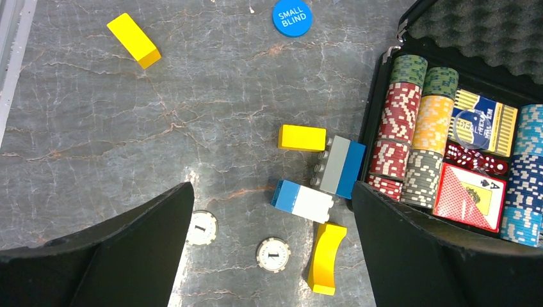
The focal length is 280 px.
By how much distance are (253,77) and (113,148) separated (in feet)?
0.583

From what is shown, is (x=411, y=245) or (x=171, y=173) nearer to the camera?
(x=411, y=245)

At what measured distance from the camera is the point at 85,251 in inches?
2.54

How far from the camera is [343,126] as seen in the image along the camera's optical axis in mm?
347

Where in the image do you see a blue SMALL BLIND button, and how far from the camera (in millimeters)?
(292, 16), 343 millimeters

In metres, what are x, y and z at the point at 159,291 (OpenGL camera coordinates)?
(-0.044, -0.052, -0.104)

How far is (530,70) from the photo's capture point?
333mm

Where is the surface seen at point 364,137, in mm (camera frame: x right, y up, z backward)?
(104, 20, -326)

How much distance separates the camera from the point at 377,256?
4.44 inches

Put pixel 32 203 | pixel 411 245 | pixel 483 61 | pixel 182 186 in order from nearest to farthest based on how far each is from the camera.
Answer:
pixel 411 245, pixel 182 186, pixel 32 203, pixel 483 61

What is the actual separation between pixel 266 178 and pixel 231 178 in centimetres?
4.1

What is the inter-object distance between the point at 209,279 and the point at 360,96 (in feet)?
0.931

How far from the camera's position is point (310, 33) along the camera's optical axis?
0.351 meters

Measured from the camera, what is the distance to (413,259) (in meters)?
0.084

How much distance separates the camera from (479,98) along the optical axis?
0.349 metres

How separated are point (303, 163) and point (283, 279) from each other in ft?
0.448

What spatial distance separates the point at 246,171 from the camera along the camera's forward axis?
32.3 centimetres

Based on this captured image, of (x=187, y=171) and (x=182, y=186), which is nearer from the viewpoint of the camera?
(x=182, y=186)
